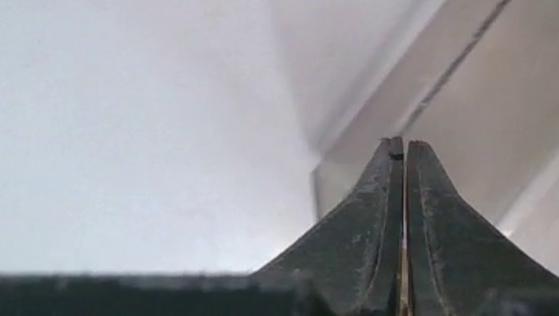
How much farther the point at (x=184, y=134) is than the point at (x=428, y=281) from the camera: 0.17 metres.
The real-world distance between the point at (x=160, y=147) and the point at (x=30, y=88) is approximately 0.05 metres.
The Euclidean distance from the point at (x=28, y=37) to the point at (x=444, y=10) measures 0.14 metres.
Judging by eye, the point at (x=160, y=147) is 0.24 metres from the camera.
